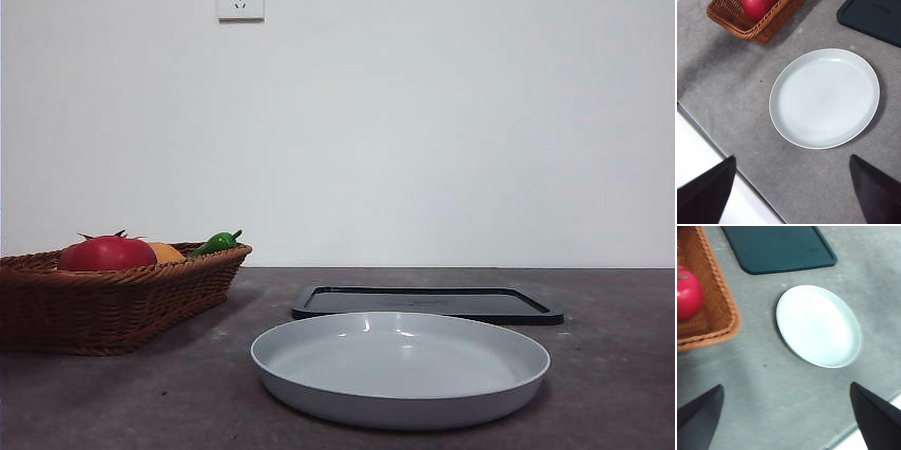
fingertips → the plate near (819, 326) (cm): 32.3
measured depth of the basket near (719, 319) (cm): 31.6
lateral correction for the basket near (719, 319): left
